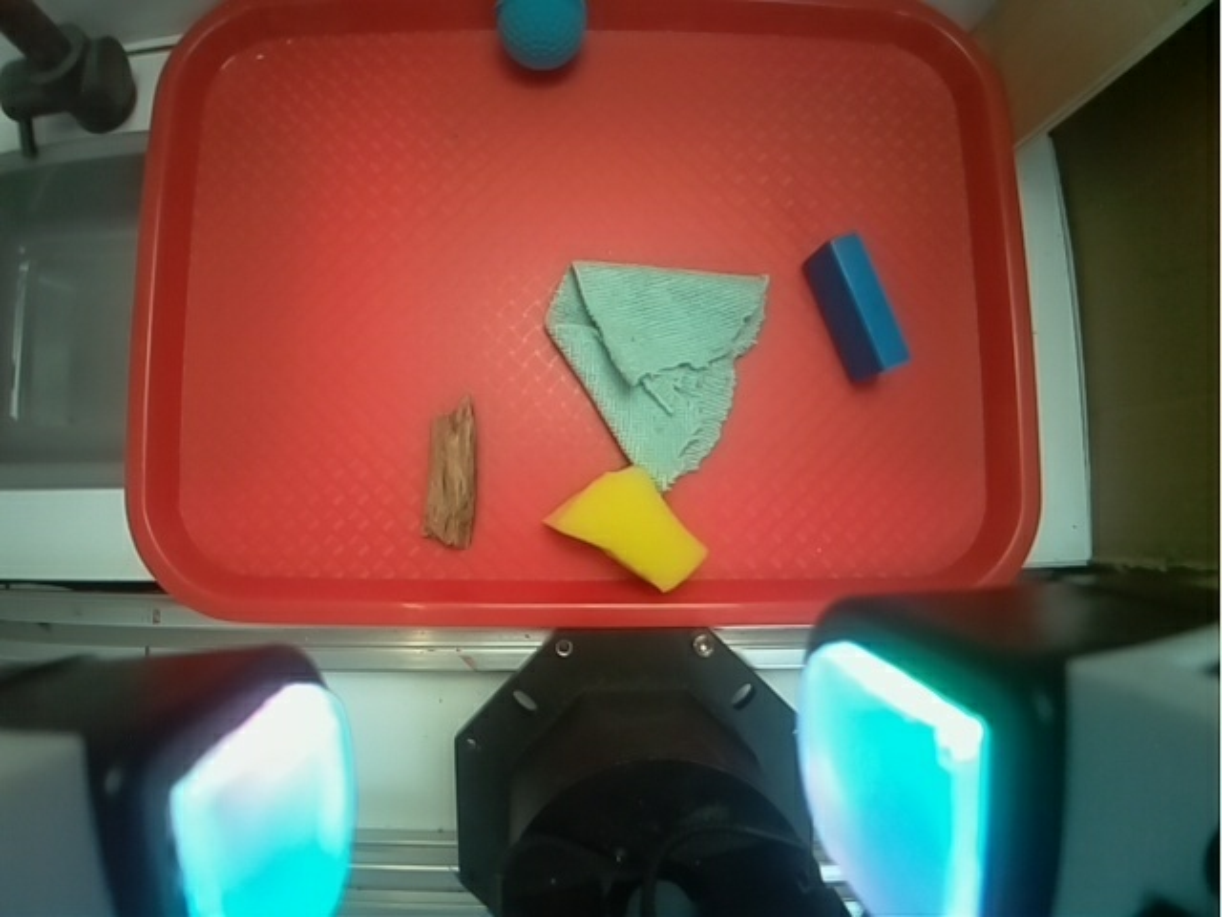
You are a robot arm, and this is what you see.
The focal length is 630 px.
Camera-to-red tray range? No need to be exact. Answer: Around 29 centimetres.
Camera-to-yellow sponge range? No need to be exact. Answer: Around 25 centimetres.
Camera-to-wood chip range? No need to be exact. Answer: Around 27 centimetres.
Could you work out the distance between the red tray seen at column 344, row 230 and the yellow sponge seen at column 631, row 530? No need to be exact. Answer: Looks like 19 centimetres.
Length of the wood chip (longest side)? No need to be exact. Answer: I make the wood chip about 6 centimetres.
